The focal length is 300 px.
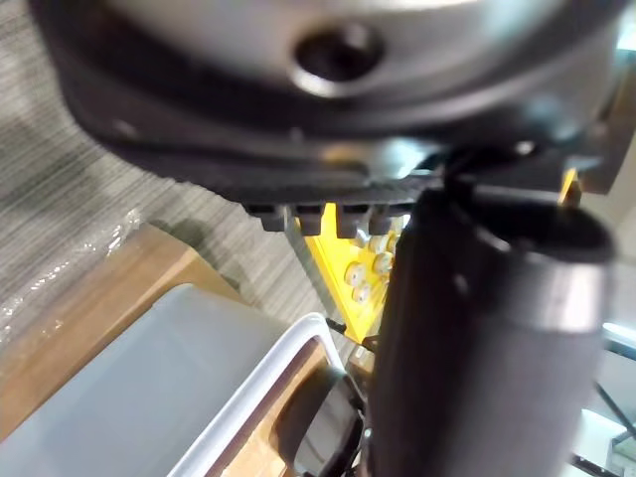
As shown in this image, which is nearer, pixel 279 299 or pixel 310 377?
pixel 310 377

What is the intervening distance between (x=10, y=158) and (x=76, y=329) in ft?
1.08

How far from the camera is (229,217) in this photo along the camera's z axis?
3.051ft

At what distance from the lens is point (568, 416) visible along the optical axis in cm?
4.9

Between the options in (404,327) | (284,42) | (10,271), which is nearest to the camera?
(284,42)

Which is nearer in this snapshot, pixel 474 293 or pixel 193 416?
pixel 474 293

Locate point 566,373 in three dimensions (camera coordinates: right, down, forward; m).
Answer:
(0.035, 0.017, 0.047)

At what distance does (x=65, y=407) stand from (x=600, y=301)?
0.68 metres

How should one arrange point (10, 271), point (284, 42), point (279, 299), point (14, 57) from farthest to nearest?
point (279, 299) → point (10, 271) → point (14, 57) → point (284, 42)

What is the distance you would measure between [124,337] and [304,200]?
62.9cm

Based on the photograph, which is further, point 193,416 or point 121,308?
point 121,308

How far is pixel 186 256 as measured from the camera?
0.63m

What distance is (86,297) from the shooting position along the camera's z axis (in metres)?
0.63

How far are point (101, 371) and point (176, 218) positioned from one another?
1.366 ft

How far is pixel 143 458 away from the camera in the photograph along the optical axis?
0.37m

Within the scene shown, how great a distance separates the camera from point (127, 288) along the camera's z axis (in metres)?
0.61

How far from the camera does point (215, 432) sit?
363 millimetres

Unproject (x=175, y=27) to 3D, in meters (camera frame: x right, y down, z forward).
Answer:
(-0.019, -0.028, 0.036)

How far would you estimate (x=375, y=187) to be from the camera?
0.07 metres

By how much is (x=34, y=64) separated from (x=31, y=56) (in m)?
0.01

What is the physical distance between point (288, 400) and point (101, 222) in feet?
1.93

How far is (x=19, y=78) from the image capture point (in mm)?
494

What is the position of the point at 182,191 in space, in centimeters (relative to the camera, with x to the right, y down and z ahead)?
(-40.5, -18.4, 78.9)
